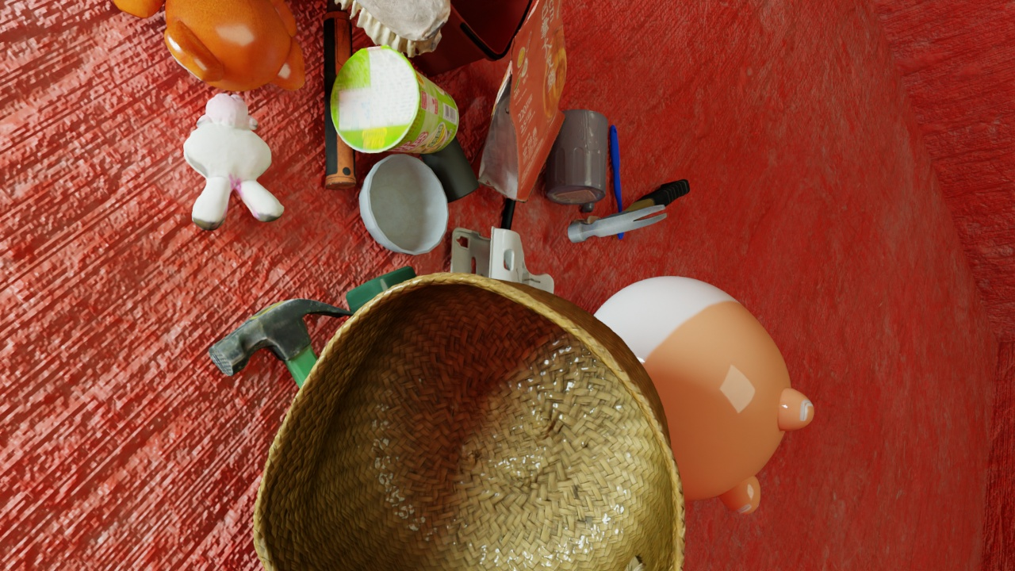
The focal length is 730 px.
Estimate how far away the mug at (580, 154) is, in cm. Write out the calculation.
Edges: (594, 111), (583, 211)
Physical size ≈ 13.7 cm
Size in pixels = sqrt((594 - 583)^2 + (211 - 111)^2) = 101 px
Depth = focal length * physical size / size in pixels = 730 * 13.7 / 101 = 99.0 cm
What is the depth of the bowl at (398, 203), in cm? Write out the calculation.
Edges: (404, 154), (404, 253)
Physical size ≈ 10.4 cm
Size in pixels = 253 - 154 = 99 px
Depth = focal length * physical size / size in pixels = 730 * 10.4 / 99 = 76.7 cm
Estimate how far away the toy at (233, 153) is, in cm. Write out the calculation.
Edges: (237, 95), (256, 219)
Physical size ≈ 11.0 cm
Size in pixels = sqrt((256 - 237)^2 + (219 - 95)^2) = 125 px
Depth = focal length * physical size / size in pixels = 730 * 11.0 / 125 = 64.2 cm
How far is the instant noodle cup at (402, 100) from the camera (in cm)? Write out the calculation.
Edges: (330, 108), (458, 108)
Physical size ≈ 12.7 cm
Size in pixels = 458 - 330 = 128 px
Depth = focal length * physical size / size in pixels = 730 * 12.7 / 128 = 72.4 cm
